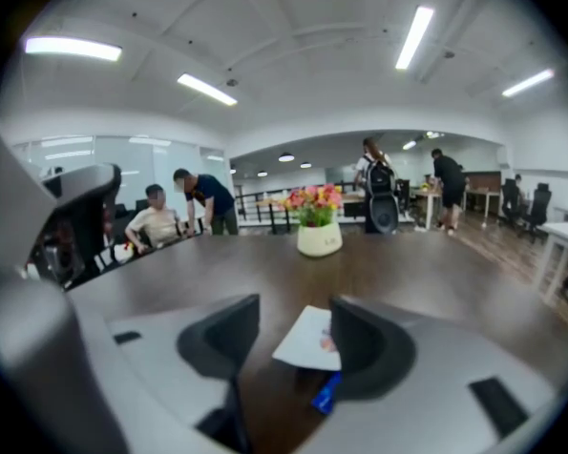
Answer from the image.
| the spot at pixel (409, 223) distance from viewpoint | 254.2 cm. |
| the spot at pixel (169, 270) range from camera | 40.4 cm. |
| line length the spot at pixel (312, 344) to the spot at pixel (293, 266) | 21.5 cm. |
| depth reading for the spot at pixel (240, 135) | 351.3 cm. |
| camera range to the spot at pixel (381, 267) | 27.1 cm. |
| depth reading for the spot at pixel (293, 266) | 35.0 cm. |
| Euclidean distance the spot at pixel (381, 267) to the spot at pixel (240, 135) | 440.5 cm. |
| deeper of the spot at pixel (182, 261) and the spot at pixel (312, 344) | The spot at pixel (182, 261). |
